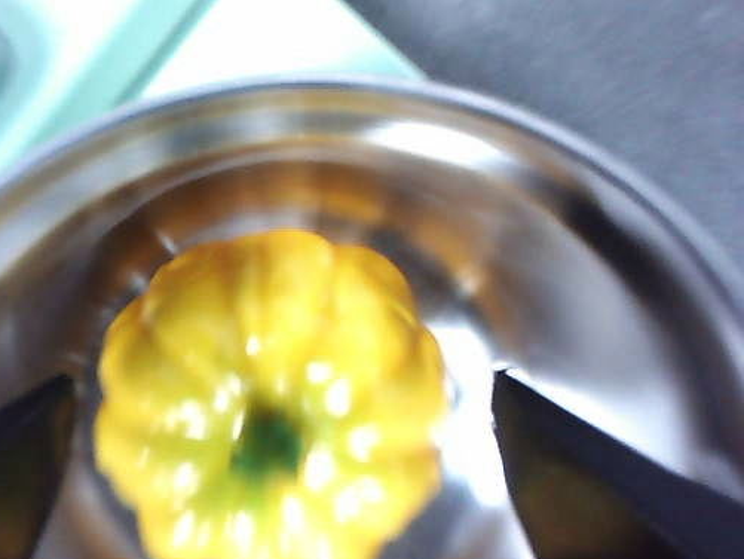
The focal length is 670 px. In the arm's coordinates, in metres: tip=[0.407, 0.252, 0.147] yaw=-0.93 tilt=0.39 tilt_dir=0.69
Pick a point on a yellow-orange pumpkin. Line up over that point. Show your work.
Yellow-orange pumpkin: at (269, 400)
Spot straight below the gripper: (286, 388)
Gap right in the picture ≈ -0.003 m
Gap up in the picture ≈ -0.003 m
Picture right, in the arm's axes = (cos(yaw), sin(yaw)) = (cos(-0.93), sin(-0.93)) = (0.598, -0.802)
Picture up, in the arm's axes = (-sin(yaw), cos(yaw)) = (0.802, 0.598)
Move = gap right × picture right + gap up × picture up = -0.003 × (0.598, -0.802) + (-0.003) × (0.802, 0.598) = (-0.004, 0.001) m
Goal = tip + move = (0.407, 0.252) + (-0.004, 0.001) = (0.403, 0.253) m
Length of the move = √((-0.004)² + 0.001²) = 0.004 m
Already lined up (within 0.02 m)? 0.004 < 0.02, so yes
